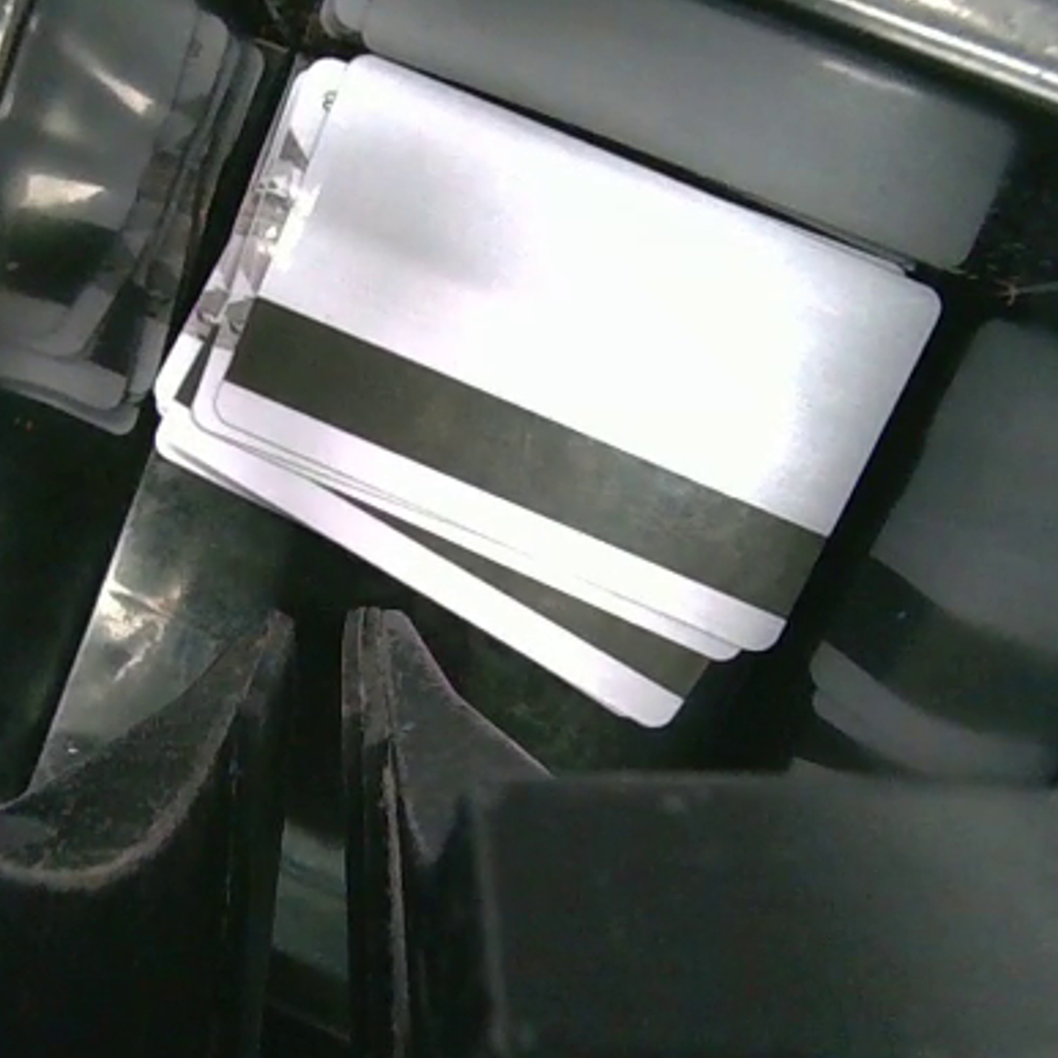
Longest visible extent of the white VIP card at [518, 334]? about 3.4 in
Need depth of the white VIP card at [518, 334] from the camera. about 5.8 in
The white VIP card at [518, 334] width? about 2.1 in
